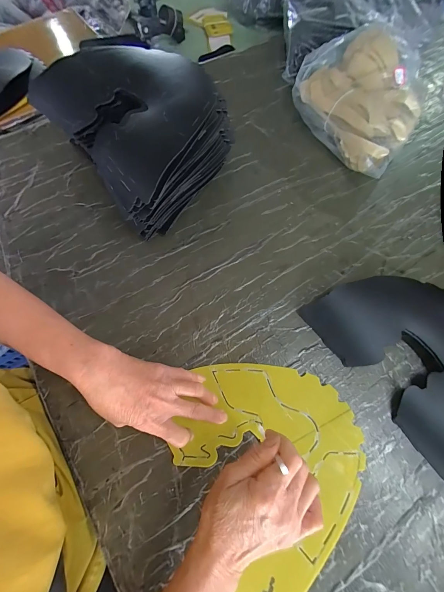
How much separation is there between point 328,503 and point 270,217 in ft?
1.319

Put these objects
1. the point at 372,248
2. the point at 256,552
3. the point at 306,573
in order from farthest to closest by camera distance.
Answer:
the point at 372,248, the point at 306,573, the point at 256,552

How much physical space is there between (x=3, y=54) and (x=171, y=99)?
1.849 ft

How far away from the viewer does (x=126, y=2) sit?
0.546 meters

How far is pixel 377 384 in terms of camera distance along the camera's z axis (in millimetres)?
361

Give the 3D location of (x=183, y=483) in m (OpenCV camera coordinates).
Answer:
(-0.044, 0.215, 0.311)

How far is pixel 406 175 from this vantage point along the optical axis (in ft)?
1.645

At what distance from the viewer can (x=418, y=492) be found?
0.313 meters

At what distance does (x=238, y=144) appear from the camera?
0.518m

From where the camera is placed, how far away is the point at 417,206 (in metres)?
0.472

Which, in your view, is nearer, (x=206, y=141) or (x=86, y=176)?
(x=206, y=141)

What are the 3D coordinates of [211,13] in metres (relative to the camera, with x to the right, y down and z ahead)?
(-0.028, -0.776, 0.742)

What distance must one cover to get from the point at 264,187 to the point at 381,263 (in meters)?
0.235

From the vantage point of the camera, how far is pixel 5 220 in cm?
43.8

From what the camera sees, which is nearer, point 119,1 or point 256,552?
point 256,552

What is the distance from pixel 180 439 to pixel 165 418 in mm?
26

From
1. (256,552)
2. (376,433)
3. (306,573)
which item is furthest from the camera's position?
(376,433)

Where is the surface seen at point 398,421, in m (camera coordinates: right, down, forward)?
(0.225, 0.159, 0.343)

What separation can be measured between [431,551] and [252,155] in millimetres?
612

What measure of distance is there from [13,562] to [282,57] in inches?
34.22

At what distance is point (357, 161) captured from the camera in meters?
0.476

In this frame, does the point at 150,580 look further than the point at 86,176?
No

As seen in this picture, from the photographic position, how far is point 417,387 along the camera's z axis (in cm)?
34.6
